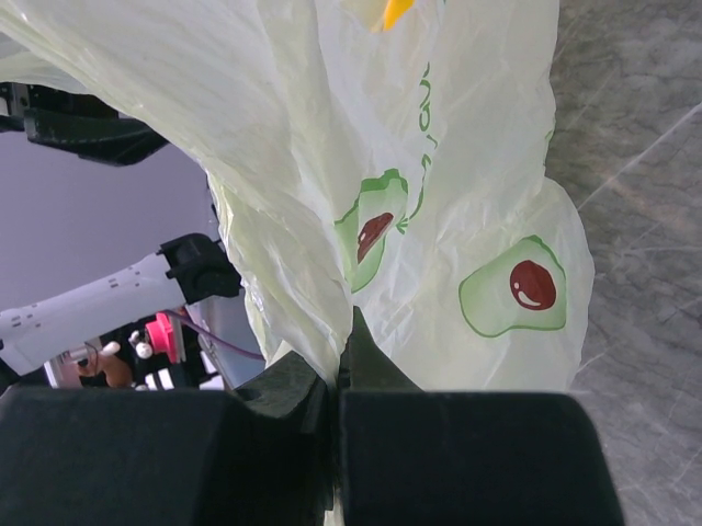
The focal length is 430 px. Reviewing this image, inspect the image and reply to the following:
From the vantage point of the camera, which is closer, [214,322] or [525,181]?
[525,181]

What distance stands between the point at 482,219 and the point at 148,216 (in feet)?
2.416

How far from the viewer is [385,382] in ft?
0.267

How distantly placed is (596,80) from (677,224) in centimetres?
8.7

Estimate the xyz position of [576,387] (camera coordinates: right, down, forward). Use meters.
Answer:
(0.144, 0.084, 0.284)

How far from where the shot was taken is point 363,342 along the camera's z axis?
106 millimetres

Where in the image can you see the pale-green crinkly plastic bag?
(461, 144)

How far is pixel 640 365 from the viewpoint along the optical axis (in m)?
0.247

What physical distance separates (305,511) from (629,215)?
0.772ft

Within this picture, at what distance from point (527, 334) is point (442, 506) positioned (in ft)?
0.746

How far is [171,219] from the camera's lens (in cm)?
83.9

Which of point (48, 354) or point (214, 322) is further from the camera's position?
point (214, 322)

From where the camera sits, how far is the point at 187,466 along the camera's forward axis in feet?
0.100

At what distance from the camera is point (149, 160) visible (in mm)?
756

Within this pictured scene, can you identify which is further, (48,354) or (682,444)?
(48,354)

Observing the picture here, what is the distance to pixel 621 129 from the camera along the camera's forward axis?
227 millimetres

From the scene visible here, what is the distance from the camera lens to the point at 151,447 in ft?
0.102

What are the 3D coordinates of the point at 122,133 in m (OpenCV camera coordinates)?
(-0.190, -0.102, 0.342)
